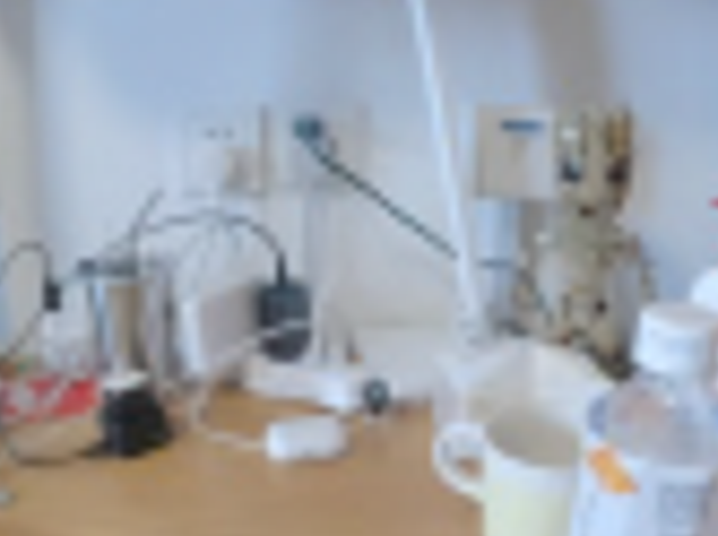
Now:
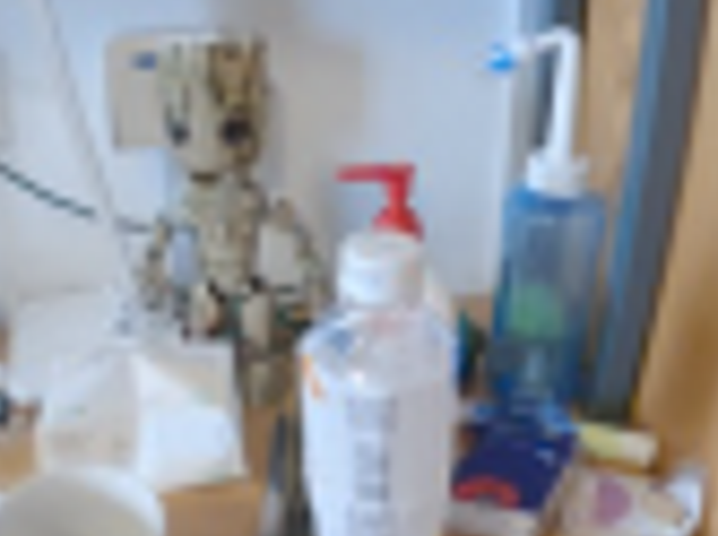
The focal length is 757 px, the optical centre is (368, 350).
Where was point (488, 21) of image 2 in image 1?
out of view
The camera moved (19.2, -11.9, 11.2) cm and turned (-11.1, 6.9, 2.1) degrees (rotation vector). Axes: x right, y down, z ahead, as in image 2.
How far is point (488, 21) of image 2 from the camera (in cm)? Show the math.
In image 1: out of view, so can't triangulate
Estimated depth ~ 54.9 cm
